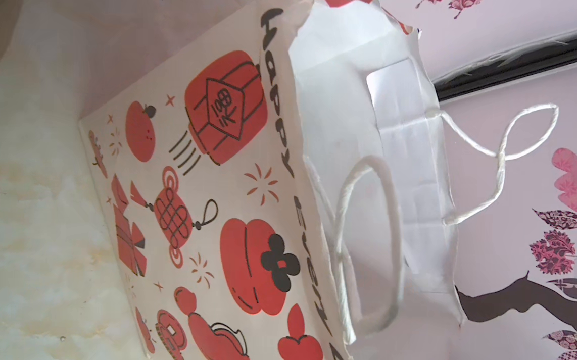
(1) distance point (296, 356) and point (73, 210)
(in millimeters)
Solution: They're about 228 millimeters apart.
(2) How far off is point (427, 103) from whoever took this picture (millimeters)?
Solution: The depth is 235 millimeters.
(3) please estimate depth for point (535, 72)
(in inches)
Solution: It's roughly 28.2 inches from the lens.
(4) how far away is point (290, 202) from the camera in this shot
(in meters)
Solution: 0.174 meters from the camera.
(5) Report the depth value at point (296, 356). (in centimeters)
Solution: Maybe 19.0 centimeters.
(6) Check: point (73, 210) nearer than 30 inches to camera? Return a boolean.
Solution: true
